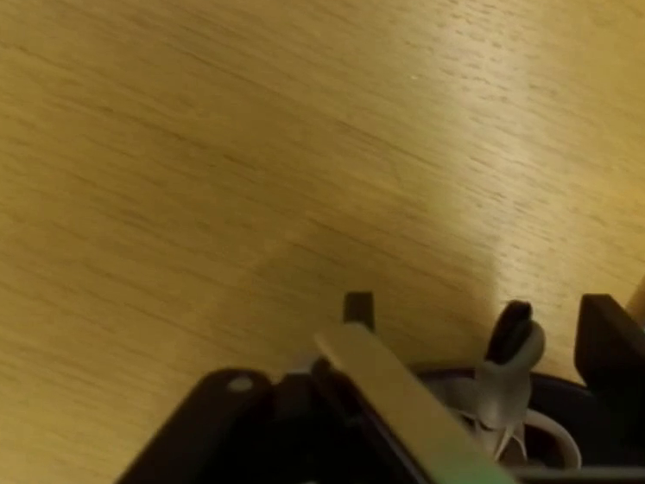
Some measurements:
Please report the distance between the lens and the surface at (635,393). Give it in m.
0.116 metres

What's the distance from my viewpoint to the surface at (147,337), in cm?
22.3 centimetres

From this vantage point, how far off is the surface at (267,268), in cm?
22.1 centimetres

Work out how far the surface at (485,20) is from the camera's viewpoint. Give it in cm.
21.5 centimetres

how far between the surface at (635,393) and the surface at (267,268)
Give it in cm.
13.2 centimetres

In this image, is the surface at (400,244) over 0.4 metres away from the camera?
no

